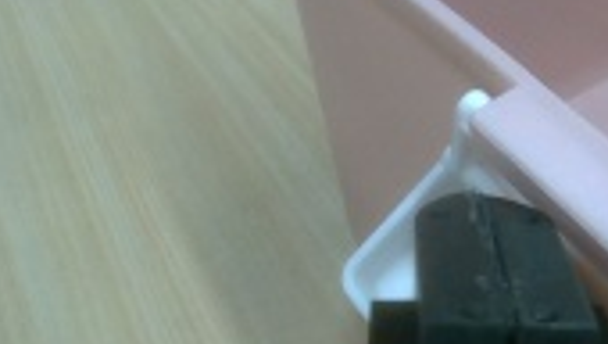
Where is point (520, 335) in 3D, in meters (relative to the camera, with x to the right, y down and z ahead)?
(0.020, 0.015, 0.069)

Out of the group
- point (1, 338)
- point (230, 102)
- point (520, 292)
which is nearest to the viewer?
point (520, 292)

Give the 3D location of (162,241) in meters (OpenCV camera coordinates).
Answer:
(-0.044, 0.023, 0.255)

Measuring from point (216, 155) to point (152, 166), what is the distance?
22 mm

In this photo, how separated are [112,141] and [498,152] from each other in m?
0.227

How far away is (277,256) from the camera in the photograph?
0.803 ft

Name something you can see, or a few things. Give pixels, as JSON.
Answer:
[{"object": "white latch", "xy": [402, 263]}]

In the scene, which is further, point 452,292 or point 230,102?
point 230,102

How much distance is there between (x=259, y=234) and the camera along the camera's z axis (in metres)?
0.251

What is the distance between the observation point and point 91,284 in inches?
9.78

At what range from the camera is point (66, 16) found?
1.125 feet

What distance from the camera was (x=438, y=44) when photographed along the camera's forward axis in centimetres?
10.0

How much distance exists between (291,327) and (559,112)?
0.522 ft

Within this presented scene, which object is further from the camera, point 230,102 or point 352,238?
point 230,102

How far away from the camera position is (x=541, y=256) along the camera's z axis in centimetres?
7.7

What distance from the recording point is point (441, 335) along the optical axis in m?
0.071

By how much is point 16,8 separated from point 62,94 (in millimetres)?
65

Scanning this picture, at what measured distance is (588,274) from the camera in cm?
7.6
